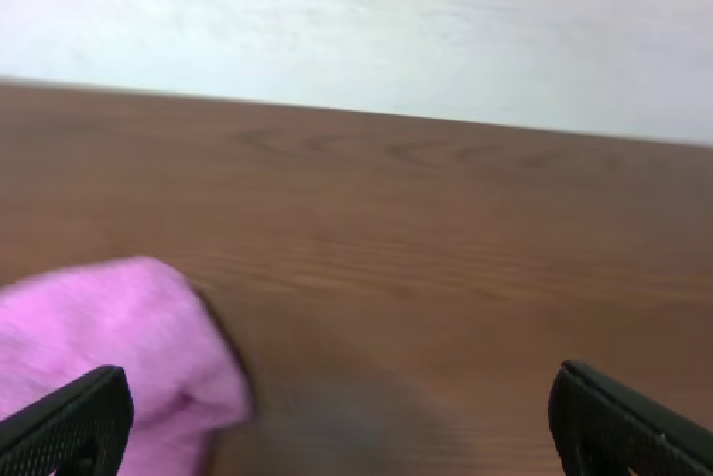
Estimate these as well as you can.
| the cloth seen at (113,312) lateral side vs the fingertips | Left. |
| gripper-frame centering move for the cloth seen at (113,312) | 13.6 cm to the left, 10.2 cm down. |
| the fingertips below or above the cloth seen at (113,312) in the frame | Below. |
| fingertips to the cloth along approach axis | 15.8 cm. |
